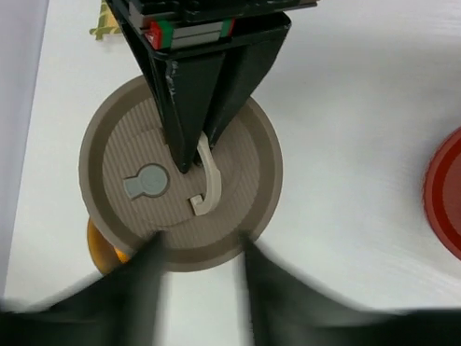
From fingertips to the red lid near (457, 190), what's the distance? I'd put it at 0.20 m.
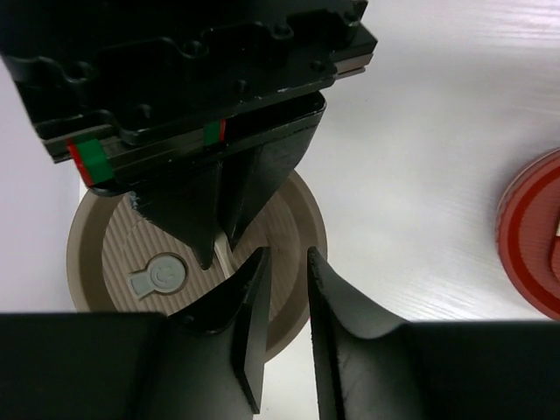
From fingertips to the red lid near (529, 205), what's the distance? I'd put it at 0.16 m.
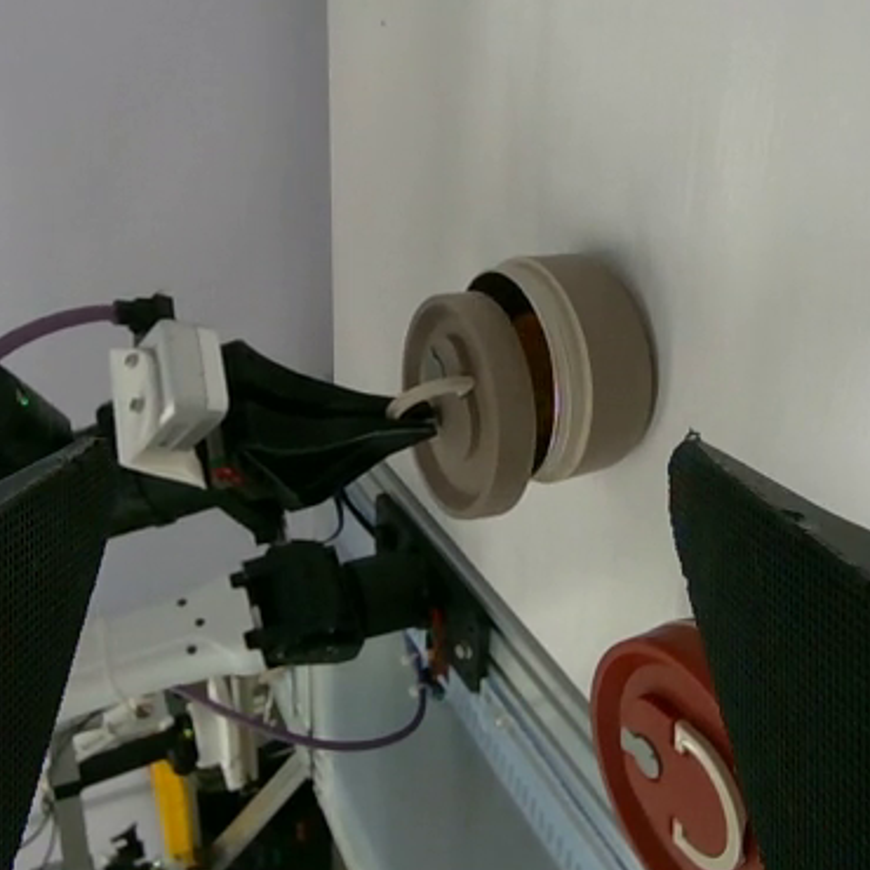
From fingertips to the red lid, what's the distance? I'd put it at 0.29 m.
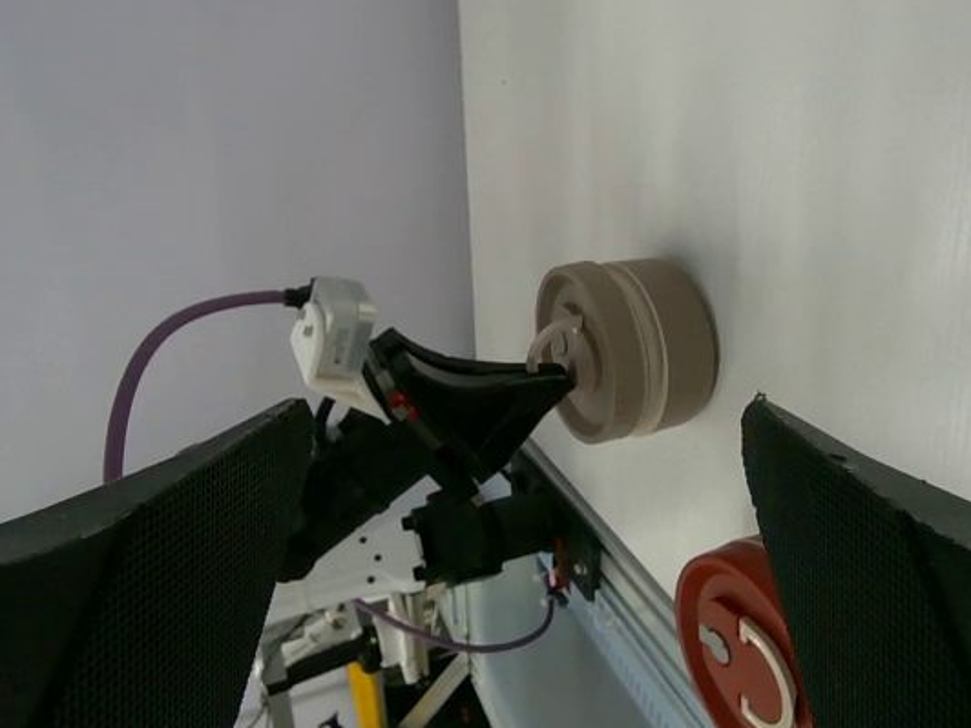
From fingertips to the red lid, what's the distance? I'd put it at 0.28 m.
